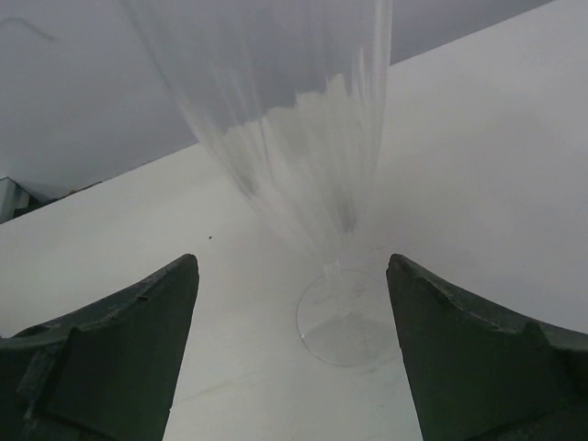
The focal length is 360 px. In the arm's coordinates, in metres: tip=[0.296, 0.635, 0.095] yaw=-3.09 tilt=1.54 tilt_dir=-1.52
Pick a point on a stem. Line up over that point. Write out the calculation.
Stem: pixel (337, 291)
Spot straight below the gripper: (323, 330)
Gap right in the picture ≈ 0.010 m
Gap up in the picture ≈ 0.025 m
Picture right, in the arm's axes = (cos(yaw), sin(yaw)) = (cos(-3.09), sin(-3.09)) = (-0.999, -0.052)
Picture up, in the arm's axes = (-sin(yaw), cos(yaw)) = (0.052, -0.999)
Move = gap right × picture right + gap up × picture up = 0.010 × (-0.999, -0.052) + 0.025 × (0.052, -0.999) = (-0.009, -0.025) m
Goal = tip + move = (0.296, 0.635) + (-0.009, -0.025) = (0.287, 0.610) m
Length of the move = √((-0.009)² + (-0.025)²) = 0.027 m
Lined up already (within 0.02 m)? 0.027 ≥ 0.02, so no
